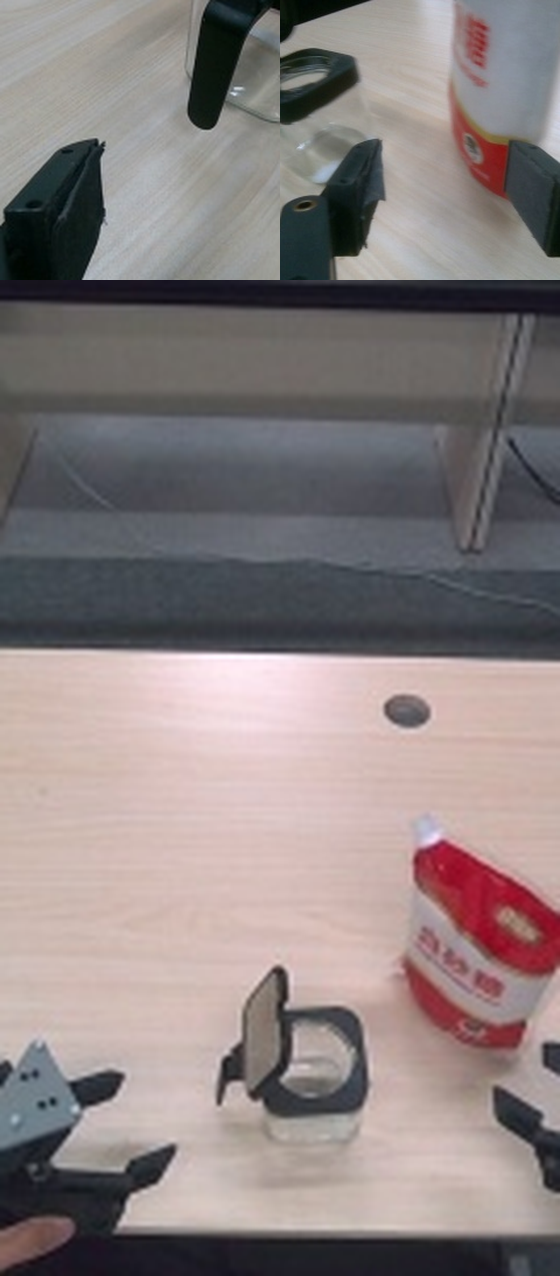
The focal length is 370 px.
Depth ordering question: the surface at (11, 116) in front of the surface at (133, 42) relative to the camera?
yep
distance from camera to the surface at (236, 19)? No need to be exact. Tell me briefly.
The depth at the surface at (236, 19) is 134 millimetres.
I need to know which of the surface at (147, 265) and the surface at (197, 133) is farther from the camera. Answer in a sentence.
Of the surface at (147, 265) and the surface at (197, 133), the one farther from the camera is the surface at (197, 133).
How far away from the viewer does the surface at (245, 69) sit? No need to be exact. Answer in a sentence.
Seen from the camera, the surface at (245, 69) lies at a depth of 175 millimetres.
